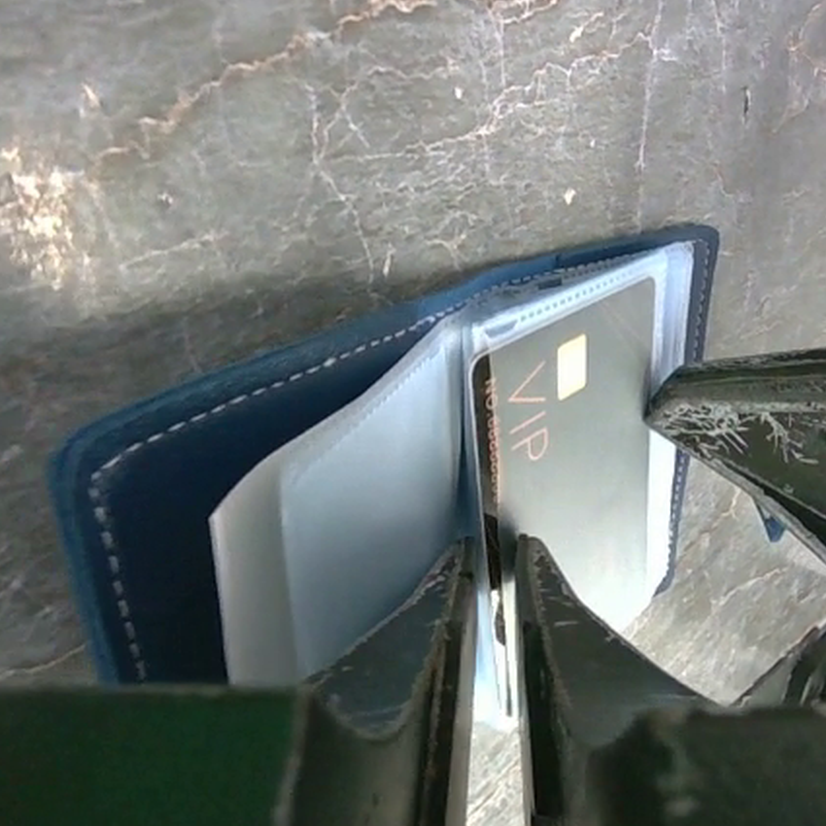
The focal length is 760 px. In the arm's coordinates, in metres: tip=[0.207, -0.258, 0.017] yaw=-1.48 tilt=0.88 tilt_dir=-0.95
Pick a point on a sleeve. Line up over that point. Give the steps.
Sleeve: pixel (580, 459)
Going straight down, the gripper lands at: (493, 561)
Gap right in the image ≈ 0.026 m
Gap up in the image ≈ 0.013 m
Image right, in the arm's axes = (cos(yaw), sin(yaw)) = (cos(-1.48), sin(-1.48)) = (0.091, -0.996)
Image up, in the arm's axes = (-sin(yaw), cos(yaw)) = (0.996, 0.091)
Move = gap right × image right + gap up × image up = 0.026 × (0.091, -0.996) + 0.013 × (0.996, 0.091) = (0.015, -0.025) m
Target = tip + move = (0.207, -0.258) + (0.015, -0.025) = (0.222, -0.283) m
Distance to move = √(0.015² + (-0.025)²) = 0.029 m
Lined up before moving (within 0.02 m)? 0.029 ≥ 0.02, so no
